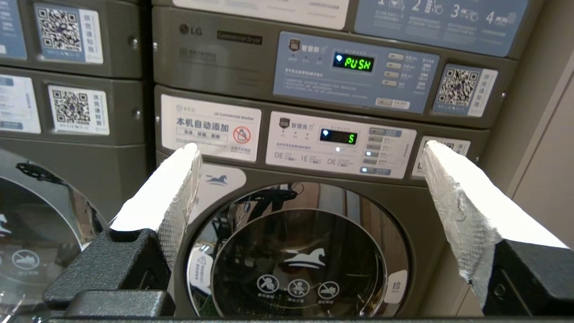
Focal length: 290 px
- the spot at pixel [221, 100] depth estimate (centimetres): 53.2
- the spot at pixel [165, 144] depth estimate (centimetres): 57.5
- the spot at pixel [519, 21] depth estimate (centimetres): 49.8
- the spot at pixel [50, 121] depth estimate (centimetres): 55.3
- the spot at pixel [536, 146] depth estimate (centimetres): 58.7
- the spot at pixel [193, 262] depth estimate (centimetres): 66.6
